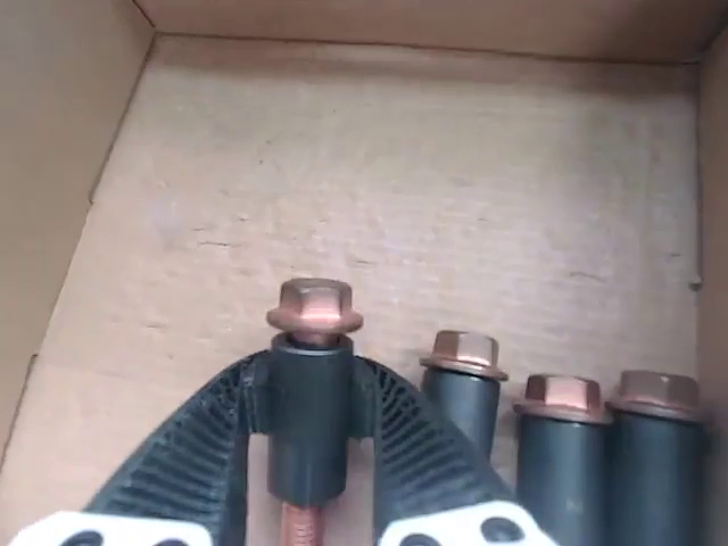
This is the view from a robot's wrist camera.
Camera-to-dark sleeve at column 309, row 427 range? -> 108 millimetres
Which is at less depth: the cardboard box at column 375, row 183 or the copper bolt at column 315, row 308? -> the copper bolt
What distance is the point at column 73, row 30 from the camera at? -> 151 millimetres
What depth does the camera see the point at column 393, row 189 at? -> 156 millimetres
